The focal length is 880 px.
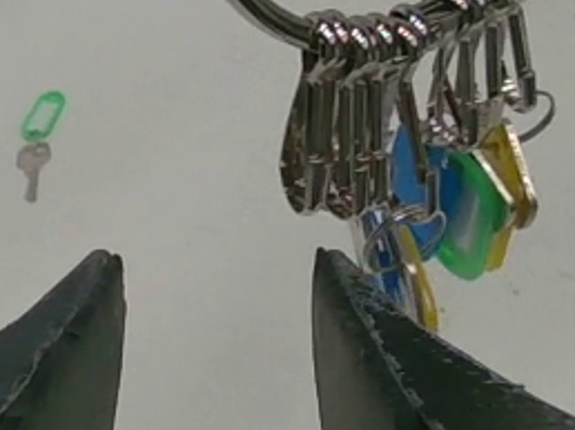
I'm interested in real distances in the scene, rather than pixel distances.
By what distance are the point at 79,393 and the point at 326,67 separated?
68 millimetres

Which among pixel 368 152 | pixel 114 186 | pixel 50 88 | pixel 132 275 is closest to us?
pixel 368 152

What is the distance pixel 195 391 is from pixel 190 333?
0.04 metres

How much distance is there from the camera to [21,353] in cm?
9.5

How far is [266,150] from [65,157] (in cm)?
14.7

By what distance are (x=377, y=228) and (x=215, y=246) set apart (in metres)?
0.39

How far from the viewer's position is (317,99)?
145mm

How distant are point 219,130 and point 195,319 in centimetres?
14.7

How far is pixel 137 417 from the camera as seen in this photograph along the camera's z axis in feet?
1.62

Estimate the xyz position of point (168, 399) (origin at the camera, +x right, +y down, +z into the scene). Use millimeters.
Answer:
(-68, 104, 498)

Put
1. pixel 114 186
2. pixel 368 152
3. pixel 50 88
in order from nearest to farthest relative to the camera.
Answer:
1. pixel 368 152
2. pixel 114 186
3. pixel 50 88

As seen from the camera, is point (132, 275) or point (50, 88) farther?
point (50, 88)

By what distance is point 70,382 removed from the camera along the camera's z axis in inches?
3.71

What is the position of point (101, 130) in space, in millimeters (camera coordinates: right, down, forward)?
(-136, -62, 627)

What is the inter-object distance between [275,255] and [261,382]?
0.08 meters

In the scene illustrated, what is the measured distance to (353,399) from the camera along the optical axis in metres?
0.10

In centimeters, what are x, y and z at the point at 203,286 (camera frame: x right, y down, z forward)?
(-5.2, 4.3, 53.8)

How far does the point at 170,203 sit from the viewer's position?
57.9 centimetres

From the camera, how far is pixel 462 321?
0.50m

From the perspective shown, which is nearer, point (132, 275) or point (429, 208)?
point (429, 208)

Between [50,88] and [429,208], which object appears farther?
[50,88]

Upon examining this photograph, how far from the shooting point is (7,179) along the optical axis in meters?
0.61

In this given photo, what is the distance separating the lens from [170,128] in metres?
0.62
